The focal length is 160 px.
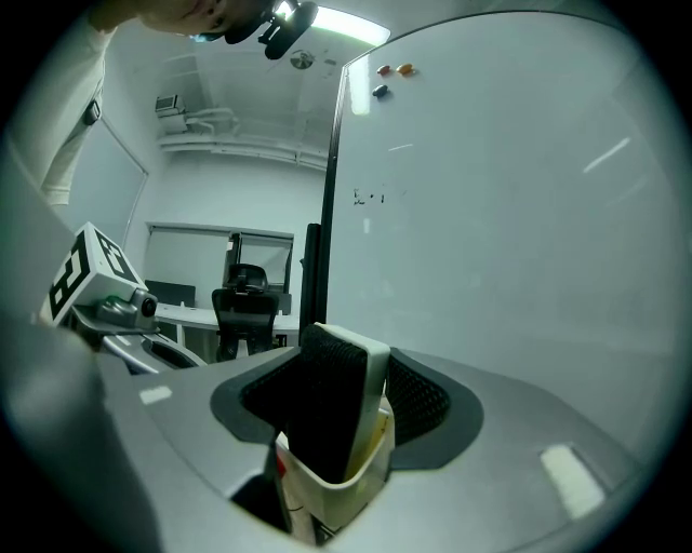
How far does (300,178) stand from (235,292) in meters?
1.814

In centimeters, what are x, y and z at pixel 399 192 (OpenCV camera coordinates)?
(5.4, -8.2, 15.7)

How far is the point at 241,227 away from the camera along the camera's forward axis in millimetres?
1851

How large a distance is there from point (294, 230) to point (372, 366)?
7.260ft

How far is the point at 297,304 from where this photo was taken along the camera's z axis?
202.8 cm

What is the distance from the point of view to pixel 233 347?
1.076m

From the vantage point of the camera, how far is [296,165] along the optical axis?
2.063 m

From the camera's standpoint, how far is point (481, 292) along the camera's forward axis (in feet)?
0.335

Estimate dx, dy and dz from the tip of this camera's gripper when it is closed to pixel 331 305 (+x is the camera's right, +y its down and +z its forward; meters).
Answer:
(-0.012, -0.011, 0.089)

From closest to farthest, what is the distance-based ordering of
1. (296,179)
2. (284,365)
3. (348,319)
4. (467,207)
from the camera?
(284,365) → (467,207) → (348,319) → (296,179)

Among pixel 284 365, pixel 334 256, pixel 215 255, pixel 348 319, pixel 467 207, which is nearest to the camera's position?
pixel 284 365

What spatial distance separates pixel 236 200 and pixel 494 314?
2.516m

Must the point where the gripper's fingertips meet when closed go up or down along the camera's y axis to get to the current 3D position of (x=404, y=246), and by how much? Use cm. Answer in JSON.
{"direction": "up", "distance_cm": 7.6}

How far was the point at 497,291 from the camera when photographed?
9.5 cm

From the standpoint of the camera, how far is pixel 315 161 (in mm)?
1979

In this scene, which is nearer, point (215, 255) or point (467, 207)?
point (467, 207)

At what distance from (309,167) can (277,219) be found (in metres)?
0.931

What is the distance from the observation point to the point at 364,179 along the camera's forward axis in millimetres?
188

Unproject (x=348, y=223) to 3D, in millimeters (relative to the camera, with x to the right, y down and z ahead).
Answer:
(2, -59, 195)

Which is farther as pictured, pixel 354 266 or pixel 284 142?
pixel 284 142

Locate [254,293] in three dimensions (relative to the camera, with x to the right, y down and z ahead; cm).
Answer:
(-67.9, 16.4, 110.1)

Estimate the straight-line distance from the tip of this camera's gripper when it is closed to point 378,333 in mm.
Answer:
59

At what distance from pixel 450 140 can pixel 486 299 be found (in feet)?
0.516

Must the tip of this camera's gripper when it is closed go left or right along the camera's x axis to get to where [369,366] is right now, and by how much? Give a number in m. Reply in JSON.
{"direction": "right", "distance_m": 0.017}

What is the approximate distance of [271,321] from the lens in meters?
1.184

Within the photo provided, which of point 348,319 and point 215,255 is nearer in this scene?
point 348,319

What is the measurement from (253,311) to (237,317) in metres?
0.139
